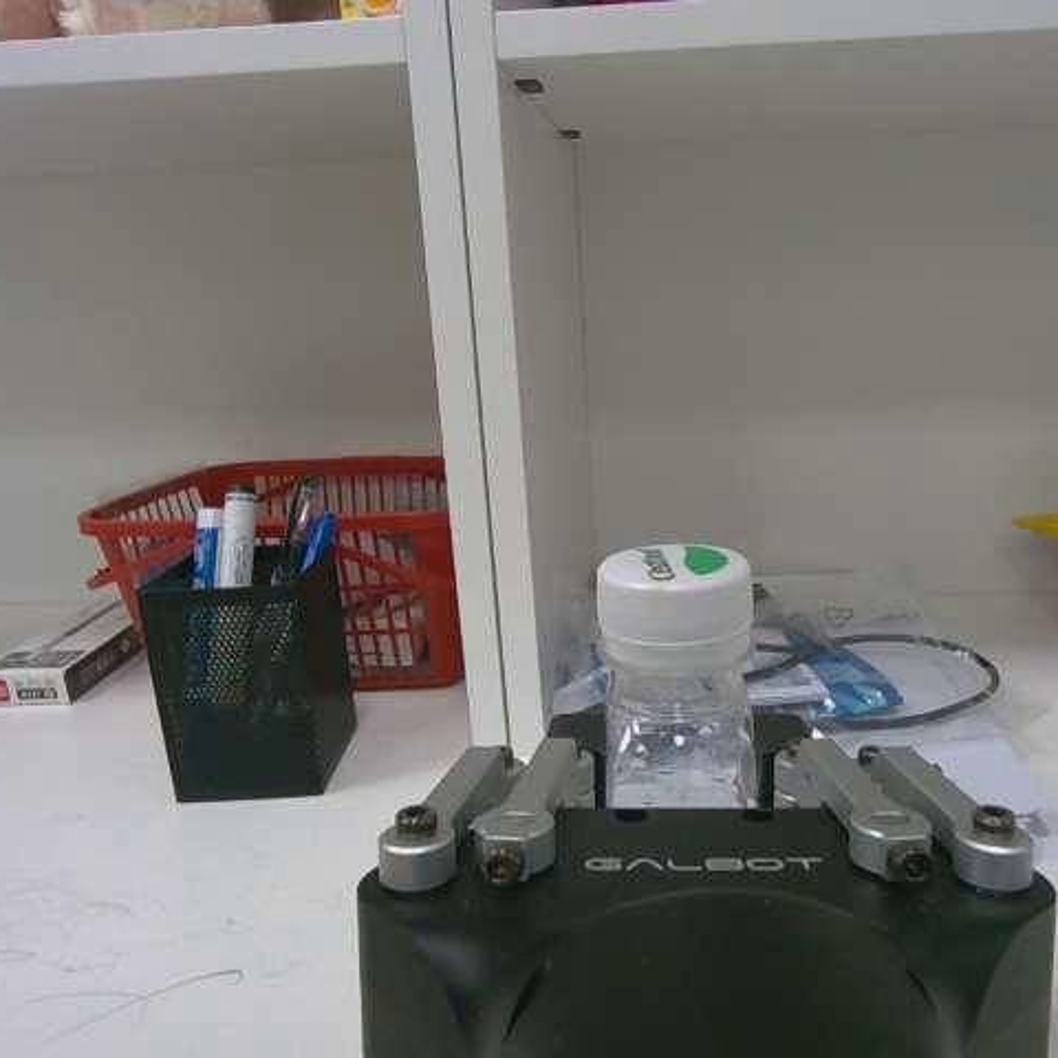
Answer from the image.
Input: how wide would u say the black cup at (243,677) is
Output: Close to 9.2 centimetres.
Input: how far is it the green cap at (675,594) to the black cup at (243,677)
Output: Just about 30.0 centimetres.
